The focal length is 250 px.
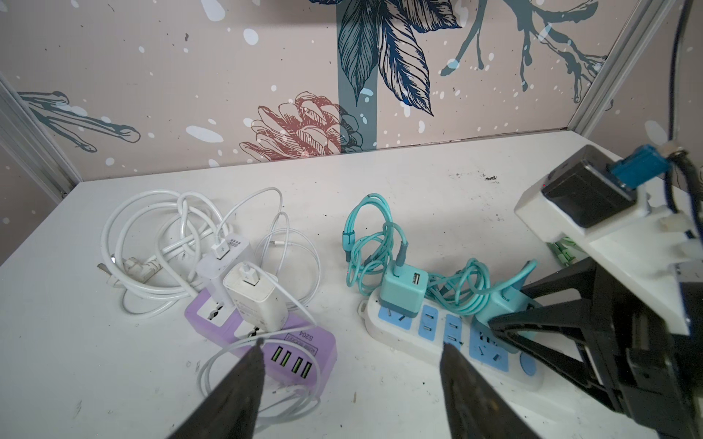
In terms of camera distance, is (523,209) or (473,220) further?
(473,220)

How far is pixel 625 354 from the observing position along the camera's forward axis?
0.443 feet

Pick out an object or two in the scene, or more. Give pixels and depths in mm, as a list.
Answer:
- purple strip (305, 353): 224 mm
- white power strip (430, 337): 240 mm

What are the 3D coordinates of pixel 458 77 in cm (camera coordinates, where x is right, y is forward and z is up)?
(24.1, 54.9, 28.5)

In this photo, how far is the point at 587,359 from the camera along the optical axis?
0.519ft

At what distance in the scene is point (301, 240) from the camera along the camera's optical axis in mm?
366

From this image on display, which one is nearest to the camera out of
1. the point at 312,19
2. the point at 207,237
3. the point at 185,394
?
the point at 185,394

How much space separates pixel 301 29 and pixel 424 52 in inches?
9.75

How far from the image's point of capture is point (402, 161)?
526 millimetres

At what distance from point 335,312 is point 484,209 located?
30.1 centimetres

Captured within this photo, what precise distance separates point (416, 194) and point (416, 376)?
27.9 cm

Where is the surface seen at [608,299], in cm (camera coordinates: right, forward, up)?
(15.9, 15.1, -4.9)

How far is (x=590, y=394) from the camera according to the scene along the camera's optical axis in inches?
6.37

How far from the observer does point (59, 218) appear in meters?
0.392

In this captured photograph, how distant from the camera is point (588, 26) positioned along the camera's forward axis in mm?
532

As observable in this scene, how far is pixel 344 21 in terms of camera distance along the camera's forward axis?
17.48 inches

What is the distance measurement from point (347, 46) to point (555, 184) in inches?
17.75

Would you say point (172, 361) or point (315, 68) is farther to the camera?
point (315, 68)
